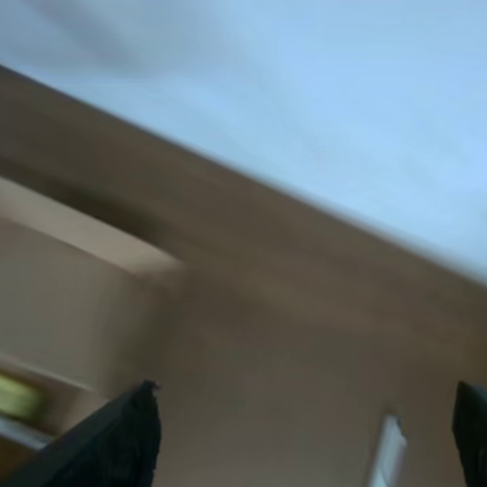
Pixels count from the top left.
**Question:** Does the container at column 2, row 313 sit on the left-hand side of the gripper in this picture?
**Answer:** Yes

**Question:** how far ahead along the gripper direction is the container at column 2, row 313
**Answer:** Around 8.8 inches

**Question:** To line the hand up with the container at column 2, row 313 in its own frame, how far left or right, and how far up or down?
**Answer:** 9.8 inches left, 5.0 inches down

